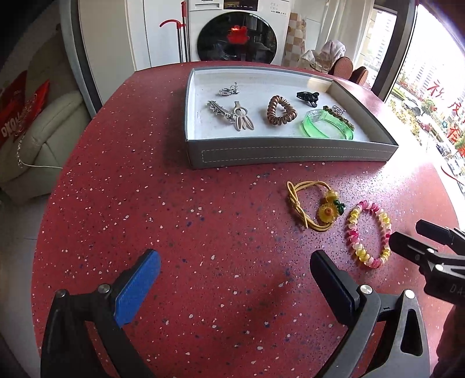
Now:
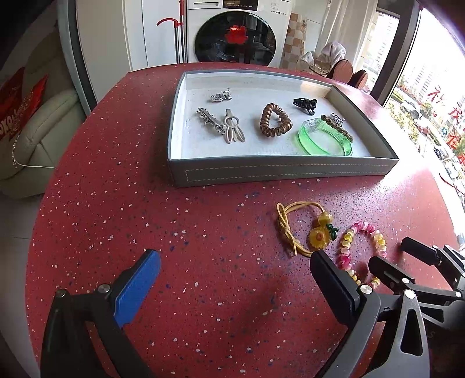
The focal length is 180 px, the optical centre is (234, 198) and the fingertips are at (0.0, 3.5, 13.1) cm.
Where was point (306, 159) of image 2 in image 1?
[312, 142]
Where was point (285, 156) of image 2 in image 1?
[293, 138]
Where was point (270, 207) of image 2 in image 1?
[280, 185]
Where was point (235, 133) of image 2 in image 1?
[244, 122]
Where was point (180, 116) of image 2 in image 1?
[192, 107]
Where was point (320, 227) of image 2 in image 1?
[327, 204]
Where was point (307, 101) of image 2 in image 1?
[310, 94]
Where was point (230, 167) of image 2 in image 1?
[243, 147]
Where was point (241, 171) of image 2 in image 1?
[252, 152]
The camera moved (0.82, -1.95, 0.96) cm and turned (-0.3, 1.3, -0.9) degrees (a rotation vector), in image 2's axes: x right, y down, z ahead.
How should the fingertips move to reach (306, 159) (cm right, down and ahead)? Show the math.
In image 1: (312, 142)
Lens distortion: too large to triangulate
Depth by eye ≈ 14.5 cm
Right of the camera ≈ 6.3 cm
Down from the camera ≈ -3.4 cm
Offset = (right, down, depth) - fingertips = (6.3, -3.4, 14.5) - (0.0, 3.5, 13.1) = (6.3, -6.9, 1.4) cm
Between the fingers? no
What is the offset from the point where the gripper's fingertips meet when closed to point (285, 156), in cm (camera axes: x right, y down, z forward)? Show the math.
In image 1: (293, 138)
Lens distortion: too large to triangulate
Depth by eye ≈ 13.9 cm
Right of the camera ≈ 4.1 cm
Down from the camera ≈ -3.4 cm
Offset = (right, down, depth) - fingertips = (4.1, -3.4, 13.9) - (0.0, 3.5, 13.1) = (4.1, -6.9, 0.8) cm
Between the fingers? no
